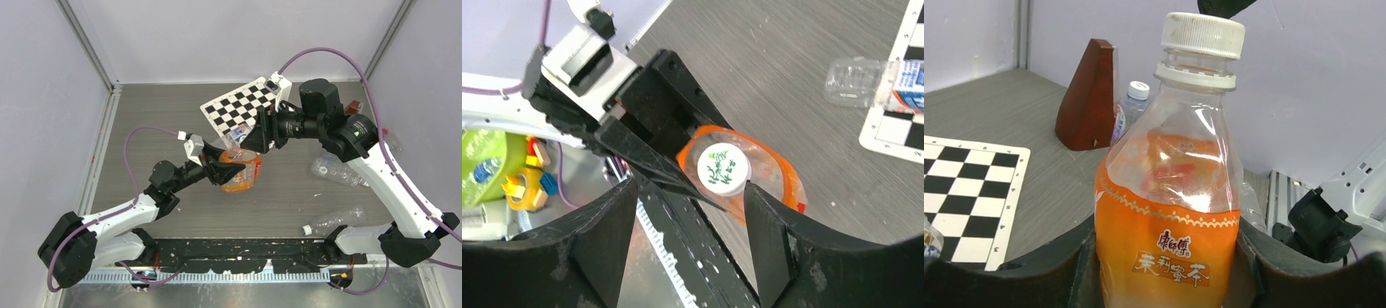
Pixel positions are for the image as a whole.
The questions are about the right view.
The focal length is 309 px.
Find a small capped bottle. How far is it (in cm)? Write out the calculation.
Position in the image: (1132, 107)
Edges: (1111, 144), (1144, 83)
Size in the image = √((1144 − 1111)² + (144 − 83)²) = 69 px
True size ≈ 11.6 cm
Depth = focal length × true size ÷ size in the image = 309 × 11.6 ÷ 69 = 51.9 cm
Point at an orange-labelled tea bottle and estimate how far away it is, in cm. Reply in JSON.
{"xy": [1169, 242], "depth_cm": 9.1}
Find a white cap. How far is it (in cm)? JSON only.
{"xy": [1203, 34], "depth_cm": 9.9}
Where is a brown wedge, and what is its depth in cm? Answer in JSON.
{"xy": [1087, 96], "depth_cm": 55.0}
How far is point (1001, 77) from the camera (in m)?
0.736
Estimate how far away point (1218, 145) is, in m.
0.107
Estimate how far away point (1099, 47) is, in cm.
51.9
